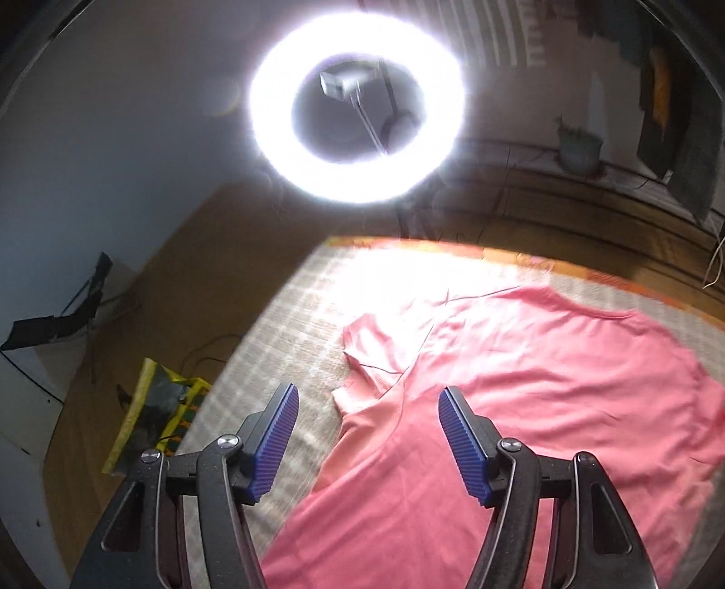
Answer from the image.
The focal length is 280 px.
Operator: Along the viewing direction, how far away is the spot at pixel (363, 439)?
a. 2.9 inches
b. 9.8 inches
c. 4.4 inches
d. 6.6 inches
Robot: b
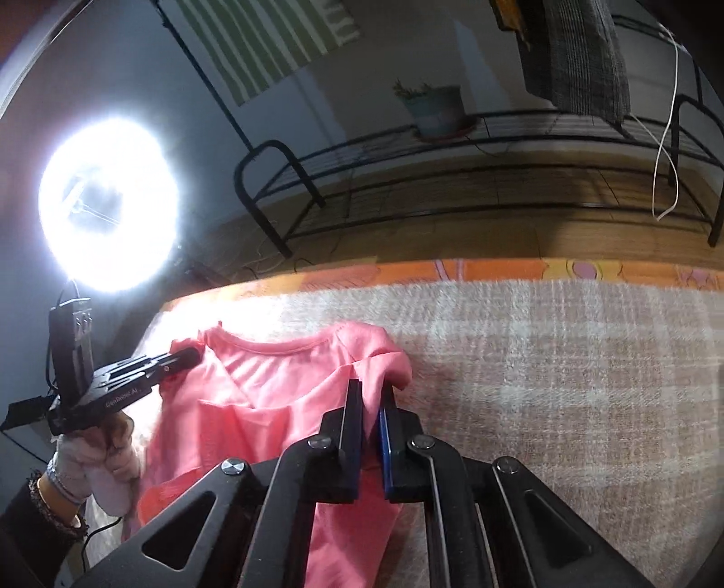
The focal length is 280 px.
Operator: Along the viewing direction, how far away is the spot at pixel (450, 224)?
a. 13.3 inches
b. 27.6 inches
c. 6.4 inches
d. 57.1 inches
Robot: b
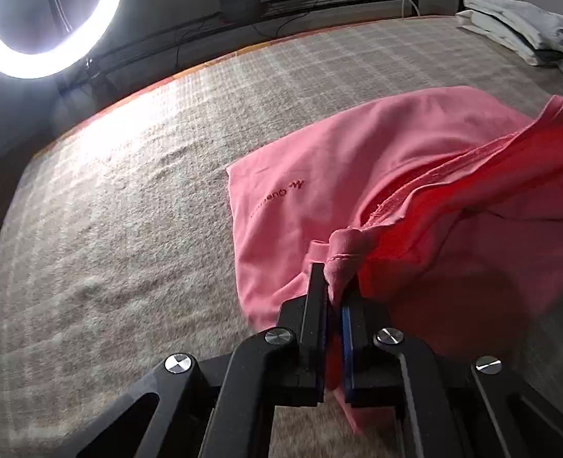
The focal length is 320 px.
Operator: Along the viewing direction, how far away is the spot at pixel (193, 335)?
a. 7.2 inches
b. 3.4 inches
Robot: a
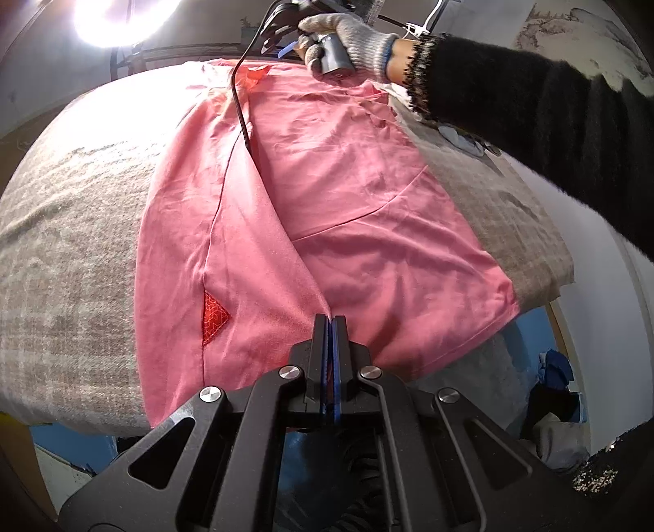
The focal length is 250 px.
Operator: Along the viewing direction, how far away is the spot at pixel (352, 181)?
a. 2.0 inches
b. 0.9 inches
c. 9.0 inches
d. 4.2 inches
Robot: c
